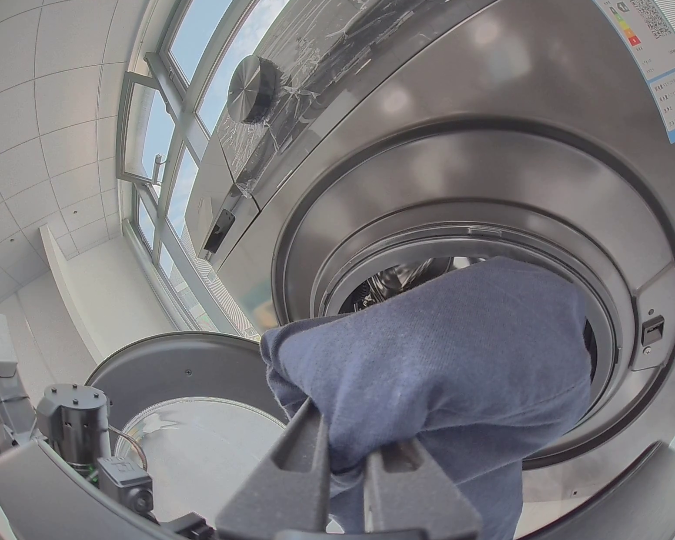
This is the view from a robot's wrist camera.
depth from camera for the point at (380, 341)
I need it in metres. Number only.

0.071

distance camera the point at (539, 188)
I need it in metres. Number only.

0.101

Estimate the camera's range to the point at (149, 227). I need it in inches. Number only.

105.6

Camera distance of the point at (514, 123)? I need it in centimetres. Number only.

9.0

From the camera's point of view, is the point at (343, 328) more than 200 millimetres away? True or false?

False.

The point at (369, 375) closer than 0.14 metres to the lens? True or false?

True.

